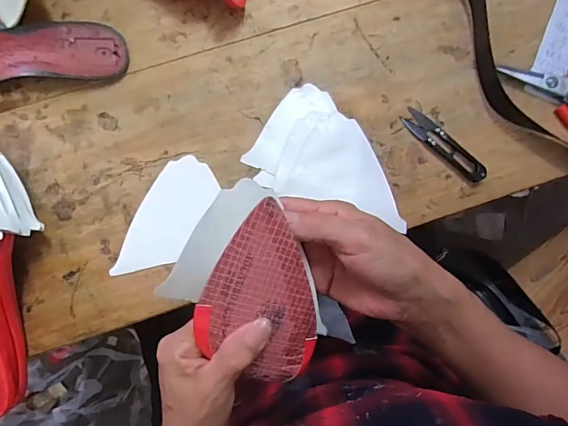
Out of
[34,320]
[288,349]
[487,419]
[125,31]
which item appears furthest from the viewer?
[125,31]

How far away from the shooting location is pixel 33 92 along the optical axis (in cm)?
39.1

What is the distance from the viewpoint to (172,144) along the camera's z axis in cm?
39.2

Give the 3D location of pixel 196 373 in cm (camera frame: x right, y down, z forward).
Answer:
(-6.0, 11.0, 24.9)

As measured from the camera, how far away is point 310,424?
0.813 ft

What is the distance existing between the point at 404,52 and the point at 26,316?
0.468m

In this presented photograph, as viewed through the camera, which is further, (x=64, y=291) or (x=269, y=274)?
(x=64, y=291)

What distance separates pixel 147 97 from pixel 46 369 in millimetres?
912

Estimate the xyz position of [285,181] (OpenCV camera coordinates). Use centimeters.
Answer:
(0.1, -3.0, 38.6)

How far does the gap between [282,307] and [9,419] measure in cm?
107.5

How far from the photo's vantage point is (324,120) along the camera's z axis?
397 mm

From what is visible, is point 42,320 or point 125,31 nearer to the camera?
point 42,320

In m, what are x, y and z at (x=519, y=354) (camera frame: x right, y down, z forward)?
(0.182, 0.110, 0.285)

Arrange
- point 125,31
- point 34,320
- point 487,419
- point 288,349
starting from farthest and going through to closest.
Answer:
point 125,31 → point 34,320 → point 288,349 → point 487,419

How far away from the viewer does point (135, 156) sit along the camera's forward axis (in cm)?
38.7

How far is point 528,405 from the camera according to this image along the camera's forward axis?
0.277m

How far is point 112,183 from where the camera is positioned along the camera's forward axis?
0.382m

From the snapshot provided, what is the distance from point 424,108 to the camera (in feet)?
1.362

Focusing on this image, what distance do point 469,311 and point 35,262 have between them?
0.392 metres

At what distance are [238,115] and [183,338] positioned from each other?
23.6cm

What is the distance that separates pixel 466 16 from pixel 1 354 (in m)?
0.566

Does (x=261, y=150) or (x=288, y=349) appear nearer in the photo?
(x=288, y=349)

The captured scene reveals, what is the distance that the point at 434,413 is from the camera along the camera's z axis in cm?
22.5
